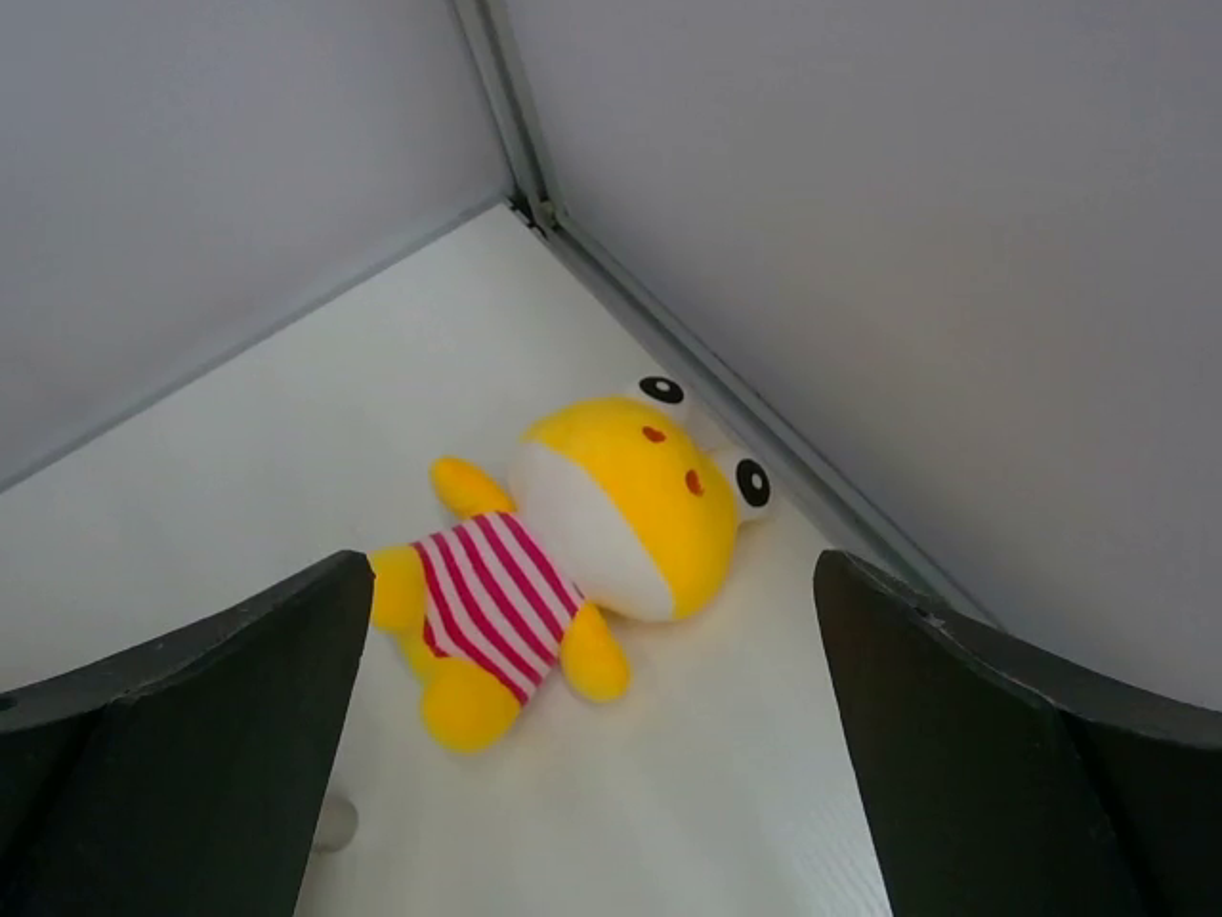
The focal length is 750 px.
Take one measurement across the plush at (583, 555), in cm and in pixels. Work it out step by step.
Physical size ≈ 20.3 cm
Opposite edges: (393, 635), (768, 478)
Size in pixels = √((768 - 393)² + (635 - 478)²) = 407 px
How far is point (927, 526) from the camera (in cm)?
37.7
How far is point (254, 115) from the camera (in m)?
0.48
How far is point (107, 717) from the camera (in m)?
0.07
